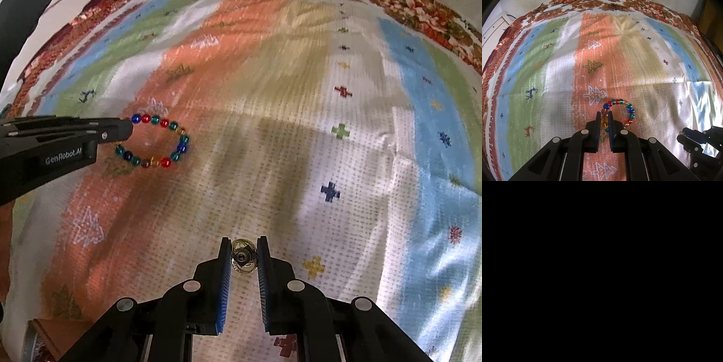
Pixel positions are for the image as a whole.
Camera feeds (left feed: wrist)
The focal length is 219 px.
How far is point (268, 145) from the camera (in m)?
0.177
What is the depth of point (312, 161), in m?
0.167
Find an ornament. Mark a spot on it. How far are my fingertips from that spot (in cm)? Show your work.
Where the fingertips would meet: at (248, 254), depth ≈ 12.9 cm
Ornament: at (244, 260), depth ≈ 11.9 cm
Forward = object depth − fingertip depth = 11.9 − 12.9 = -1.0 cm
Right of the fingertips ≈ -0.3 cm
Down from the fingertips ≈ 0.1 cm
Distance = √(forward² + right² + down²) = √((-1.0)² + (-0.3)² + 0.1²) = 1.0 cm
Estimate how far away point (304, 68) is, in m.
0.213
